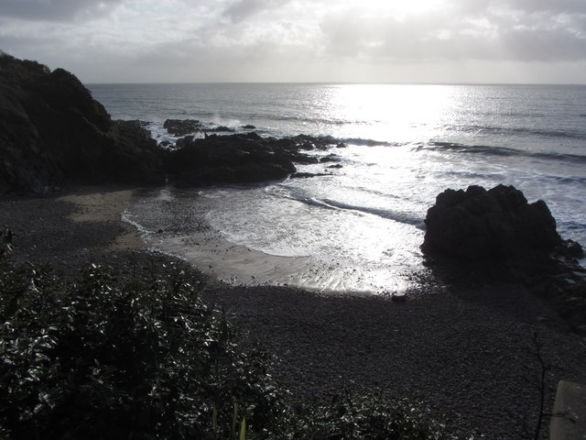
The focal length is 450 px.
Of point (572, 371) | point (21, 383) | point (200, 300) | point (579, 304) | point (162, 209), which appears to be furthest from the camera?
point (162, 209)

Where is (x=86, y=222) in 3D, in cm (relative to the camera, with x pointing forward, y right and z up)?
(1788, -827, -9)

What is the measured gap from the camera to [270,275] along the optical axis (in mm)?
13820

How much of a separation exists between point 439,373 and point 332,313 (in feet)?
10.4

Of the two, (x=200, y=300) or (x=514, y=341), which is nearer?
(x=200, y=300)

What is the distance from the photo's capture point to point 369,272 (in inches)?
568

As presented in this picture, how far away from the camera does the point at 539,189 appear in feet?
82.9

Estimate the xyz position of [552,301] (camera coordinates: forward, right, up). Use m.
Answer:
(12.56, 7.31, -2.28)

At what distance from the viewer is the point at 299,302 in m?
12.0

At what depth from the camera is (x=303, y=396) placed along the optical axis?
26.2 ft

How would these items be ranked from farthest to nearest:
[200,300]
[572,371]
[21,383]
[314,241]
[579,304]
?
[314,241], [579,304], [572,371], [200,300], [21,383]

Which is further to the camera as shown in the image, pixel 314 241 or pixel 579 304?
pixel 314 241

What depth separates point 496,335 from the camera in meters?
10.7

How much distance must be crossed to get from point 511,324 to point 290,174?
20561mm

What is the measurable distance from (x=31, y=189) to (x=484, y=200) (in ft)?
66.2

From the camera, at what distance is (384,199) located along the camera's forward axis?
2412 centimetres

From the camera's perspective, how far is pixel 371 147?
45.2m

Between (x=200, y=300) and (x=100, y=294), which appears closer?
(x=100, y=294)

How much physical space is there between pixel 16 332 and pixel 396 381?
23.3 feet

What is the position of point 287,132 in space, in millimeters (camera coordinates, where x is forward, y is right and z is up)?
(54844, -619, 10748)

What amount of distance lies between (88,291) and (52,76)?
26.9 meters

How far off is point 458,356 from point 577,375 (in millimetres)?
2391

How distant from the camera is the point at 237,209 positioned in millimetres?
21609
